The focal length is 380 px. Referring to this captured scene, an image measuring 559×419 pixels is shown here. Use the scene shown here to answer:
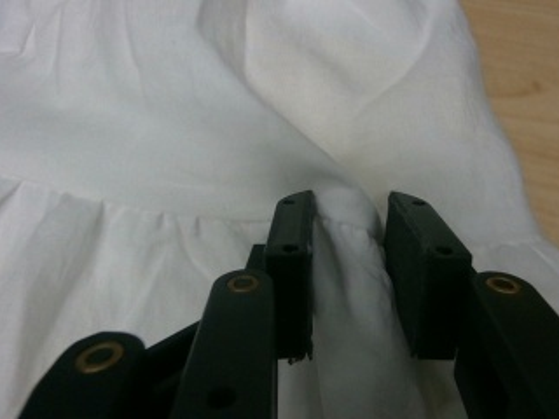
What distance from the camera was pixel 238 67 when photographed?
158 millimetres

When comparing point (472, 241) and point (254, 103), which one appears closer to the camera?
point (472, 241)

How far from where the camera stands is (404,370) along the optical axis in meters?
0.09

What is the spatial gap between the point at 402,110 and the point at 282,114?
0.141 feet

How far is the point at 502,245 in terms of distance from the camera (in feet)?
0.32

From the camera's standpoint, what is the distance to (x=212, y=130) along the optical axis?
0.14m

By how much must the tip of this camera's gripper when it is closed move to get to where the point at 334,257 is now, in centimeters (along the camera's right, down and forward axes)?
(-0.4, 0.7, -0.9)

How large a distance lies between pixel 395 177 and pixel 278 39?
0.09 metres

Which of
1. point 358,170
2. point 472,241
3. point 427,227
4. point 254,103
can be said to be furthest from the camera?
point 254,103

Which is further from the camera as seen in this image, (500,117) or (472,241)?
(500,117)

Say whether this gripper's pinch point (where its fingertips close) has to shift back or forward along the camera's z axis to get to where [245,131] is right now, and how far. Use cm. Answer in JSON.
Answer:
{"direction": "forward", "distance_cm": 2.5}

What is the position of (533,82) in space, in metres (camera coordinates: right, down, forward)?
(0.098, -0.049, 0.138)

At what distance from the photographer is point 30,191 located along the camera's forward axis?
13.4cm

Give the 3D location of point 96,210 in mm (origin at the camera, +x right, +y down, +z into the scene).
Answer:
(-58, 0, 126)

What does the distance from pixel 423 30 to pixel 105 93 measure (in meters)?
0.13

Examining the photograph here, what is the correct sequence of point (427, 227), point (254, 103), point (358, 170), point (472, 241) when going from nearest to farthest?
point (427, 227), point (472, 241), point (358, 170), point (254, 103)

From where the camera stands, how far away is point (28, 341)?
0.10 metres

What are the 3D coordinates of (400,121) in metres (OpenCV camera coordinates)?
(0.042, -0.030, 0.127)

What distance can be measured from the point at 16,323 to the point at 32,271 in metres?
0.01

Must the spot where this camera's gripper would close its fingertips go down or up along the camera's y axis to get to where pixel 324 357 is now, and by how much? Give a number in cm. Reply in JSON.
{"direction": "down", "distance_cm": 2.9}

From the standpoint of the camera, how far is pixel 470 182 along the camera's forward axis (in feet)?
0.36

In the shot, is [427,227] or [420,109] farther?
[420,109]

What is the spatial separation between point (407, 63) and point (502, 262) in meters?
0.09

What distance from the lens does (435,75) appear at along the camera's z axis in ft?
0.44

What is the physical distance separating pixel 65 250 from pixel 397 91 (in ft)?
0.40

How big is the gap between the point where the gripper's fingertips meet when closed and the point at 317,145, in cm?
3.3

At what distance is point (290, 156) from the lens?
0.417 ft
